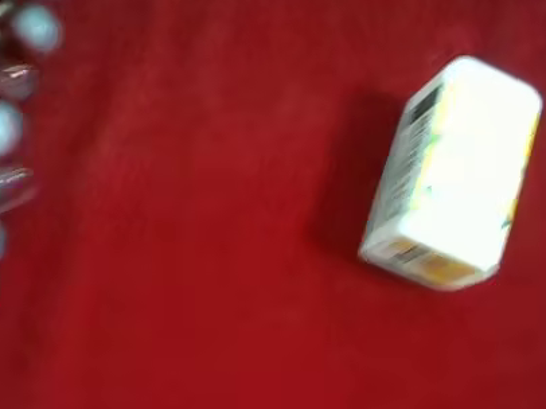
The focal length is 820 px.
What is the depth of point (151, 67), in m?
0.330
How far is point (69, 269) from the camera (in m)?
0.307
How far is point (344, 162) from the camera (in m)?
0.350
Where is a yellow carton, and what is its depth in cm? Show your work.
Position in the image: (460, 151)
Edge pixels: (421, 282), (489, 66)
Apparent span = √((489 - 421)² + (282 - 66)²) = 226 px
Real span ≈ 8.8 cm
Distance from the camera = focal length · real span / apparent span = 820 · 8.8 / 226 = 31.9 cm
